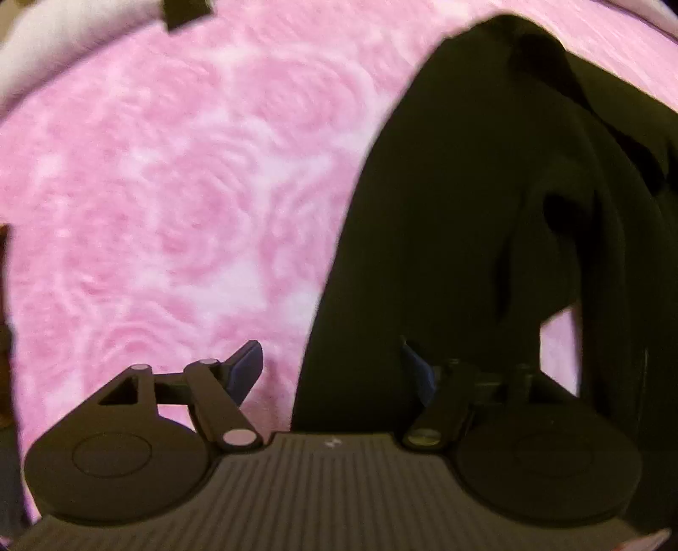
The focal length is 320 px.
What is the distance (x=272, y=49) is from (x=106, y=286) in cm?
24.8

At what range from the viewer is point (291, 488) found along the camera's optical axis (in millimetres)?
50

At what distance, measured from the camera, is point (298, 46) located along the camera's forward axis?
23.0cm

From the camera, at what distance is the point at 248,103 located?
21.6 centimetres

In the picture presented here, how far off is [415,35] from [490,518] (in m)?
0.33

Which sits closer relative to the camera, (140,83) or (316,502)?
(316,502)

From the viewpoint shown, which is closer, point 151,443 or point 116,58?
point 151,443

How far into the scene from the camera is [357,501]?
0.05 m

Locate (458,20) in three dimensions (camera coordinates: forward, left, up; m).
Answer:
(0.231, -0.127, 0.271)

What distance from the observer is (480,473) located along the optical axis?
0.05m

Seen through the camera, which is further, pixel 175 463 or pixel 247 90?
pixel 247 90

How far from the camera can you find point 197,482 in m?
0.05

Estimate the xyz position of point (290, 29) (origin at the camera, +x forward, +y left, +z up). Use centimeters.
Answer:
(23.9, 4.7, 24.6)

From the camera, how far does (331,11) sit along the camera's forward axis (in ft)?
0.80

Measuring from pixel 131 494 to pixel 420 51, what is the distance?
0.32 meters

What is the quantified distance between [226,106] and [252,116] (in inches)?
1.23

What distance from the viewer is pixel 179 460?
0.173 ft

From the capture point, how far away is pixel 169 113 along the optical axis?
0.22 meters

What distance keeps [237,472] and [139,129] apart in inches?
11.49

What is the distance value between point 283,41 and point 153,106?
0.451ft

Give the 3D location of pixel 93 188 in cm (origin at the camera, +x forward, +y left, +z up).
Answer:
(21.3, 22.0, 8.1)
